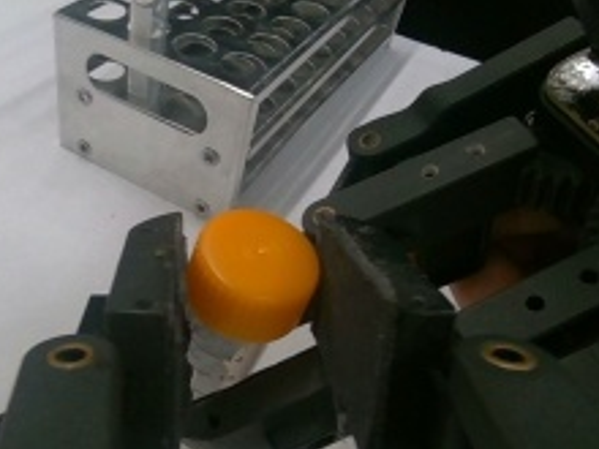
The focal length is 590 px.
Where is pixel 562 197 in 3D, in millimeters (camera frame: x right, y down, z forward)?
(52, -5, 132)

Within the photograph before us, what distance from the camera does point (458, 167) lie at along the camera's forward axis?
12.7 centimetres

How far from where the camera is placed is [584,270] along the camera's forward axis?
4.39 inches

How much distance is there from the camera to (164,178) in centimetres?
27.9

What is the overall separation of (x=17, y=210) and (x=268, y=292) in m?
0.208

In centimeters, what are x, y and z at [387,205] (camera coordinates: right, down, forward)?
(1.7, -0.4, 12.4)

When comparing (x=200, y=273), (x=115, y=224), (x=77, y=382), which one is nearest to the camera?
(x=77, y=382)

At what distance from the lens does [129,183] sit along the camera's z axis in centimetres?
28.9

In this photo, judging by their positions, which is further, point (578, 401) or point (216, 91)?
point (216, 91)

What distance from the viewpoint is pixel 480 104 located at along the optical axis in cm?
14.0

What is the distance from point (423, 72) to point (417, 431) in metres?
0.388

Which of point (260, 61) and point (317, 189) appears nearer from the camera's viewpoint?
point (260, 61)

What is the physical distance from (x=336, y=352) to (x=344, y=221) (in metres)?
0.022

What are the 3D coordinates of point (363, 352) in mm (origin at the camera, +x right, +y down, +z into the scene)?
(8, 17, 81)

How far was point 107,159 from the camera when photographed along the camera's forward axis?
0.943 ft

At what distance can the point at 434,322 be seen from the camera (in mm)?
74

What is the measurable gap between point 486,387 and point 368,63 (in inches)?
15.12

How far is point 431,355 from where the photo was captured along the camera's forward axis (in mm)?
76

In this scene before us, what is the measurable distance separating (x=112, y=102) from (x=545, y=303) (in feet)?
0.695

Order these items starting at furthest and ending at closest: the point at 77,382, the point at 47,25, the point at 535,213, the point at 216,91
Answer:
the point at 47,25
the point at 216,91
the point at 535,213
the point at 77,382

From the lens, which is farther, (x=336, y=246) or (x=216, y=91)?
(x=216, y=91)

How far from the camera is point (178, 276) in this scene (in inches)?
3.48
